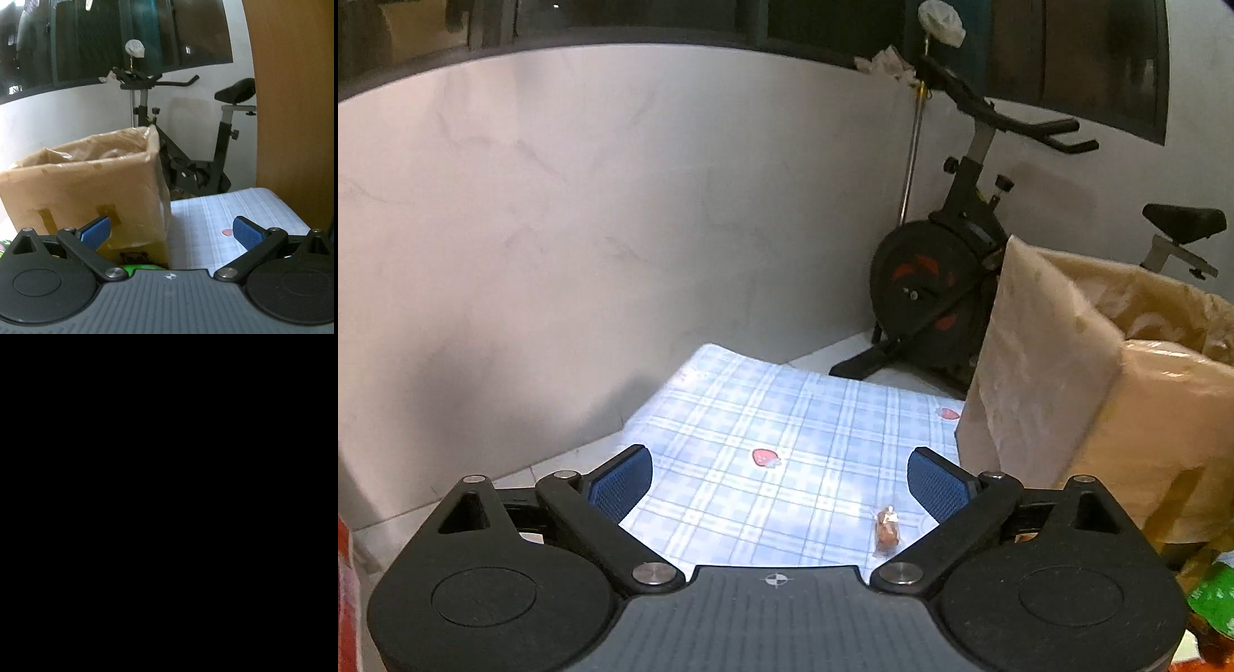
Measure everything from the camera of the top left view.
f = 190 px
<question>From the camera's point of view, which is nearer: the plastic-lined cardboard box at <87, 190> or pixel <57, 55>?</question>
<answer>plastic-lined cardboard box at <87, 190></answer>
<question>Please determine how far apart the wooden panel at <298, 103> and pixel <57, 55> are. Report lengths in inches. Leave out the unit.</question>
<answer>63.4</answer>
<question>please estimate depth for the wooden panel at <298, 103>
Report lengths in inches. Leave out the unit.</question>
<answer>17.6</answer>
<question>Tell me the distance from the camera to pixel <177, 265>. Report lengths in inches. Leave out the unit.</question>
<answer>12.8</answer>
<question>Please compute the straight-line distance between pixel <177, 265> and the plastic-lined cardboard box at <87, 190>. Report lengths in inches. Leave out the unit.</question>
<answer>8.3</answer>
